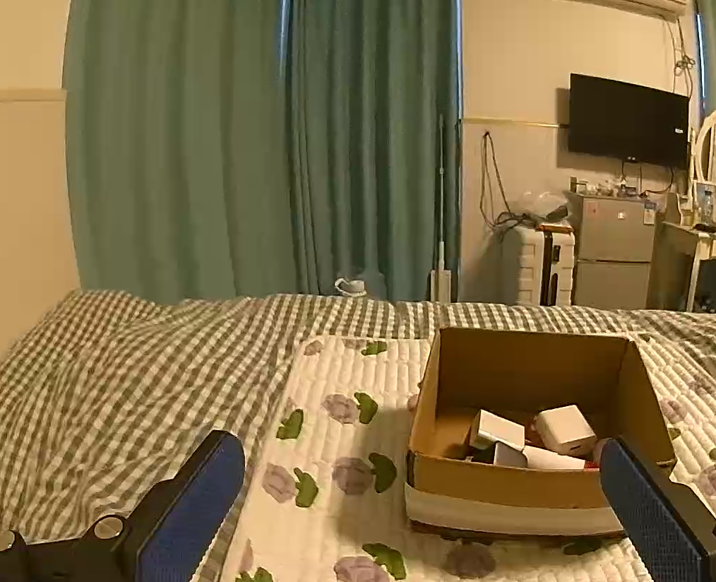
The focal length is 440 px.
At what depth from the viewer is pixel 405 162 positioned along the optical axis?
89.63 inches

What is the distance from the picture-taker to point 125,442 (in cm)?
35.6

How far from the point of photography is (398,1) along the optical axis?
2018 millimetres

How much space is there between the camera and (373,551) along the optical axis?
318 millimetres

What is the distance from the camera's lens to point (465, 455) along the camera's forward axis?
0.417 meters

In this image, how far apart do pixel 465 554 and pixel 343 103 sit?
2304 mm

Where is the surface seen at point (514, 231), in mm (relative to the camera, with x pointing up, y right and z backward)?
(285, 723, -1926)

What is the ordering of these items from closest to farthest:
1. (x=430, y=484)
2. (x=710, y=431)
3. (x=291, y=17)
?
(x=430, y=484) → (x=710, y=431) → (x=291, y=17)

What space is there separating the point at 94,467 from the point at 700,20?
3.108 m

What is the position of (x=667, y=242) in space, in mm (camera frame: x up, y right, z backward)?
(284, 1641, -1890)

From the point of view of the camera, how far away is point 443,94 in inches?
83.91

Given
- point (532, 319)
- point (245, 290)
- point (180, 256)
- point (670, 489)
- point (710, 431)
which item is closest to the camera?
point (670, 489)

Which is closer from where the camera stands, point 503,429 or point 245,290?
point 503,429

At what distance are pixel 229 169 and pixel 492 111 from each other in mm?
1367

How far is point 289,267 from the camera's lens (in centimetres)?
240.4

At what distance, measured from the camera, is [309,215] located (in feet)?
7.903

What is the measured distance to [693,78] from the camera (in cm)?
172.6

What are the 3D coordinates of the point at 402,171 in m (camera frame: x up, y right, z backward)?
(0.645, 0.231, -2.286)

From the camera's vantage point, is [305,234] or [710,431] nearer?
[710,431]

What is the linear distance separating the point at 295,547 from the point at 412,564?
100 mm

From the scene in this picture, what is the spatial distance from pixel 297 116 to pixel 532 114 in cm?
126.4

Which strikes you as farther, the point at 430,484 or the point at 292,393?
the point at 292,393

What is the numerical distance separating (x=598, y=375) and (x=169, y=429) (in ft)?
1.524
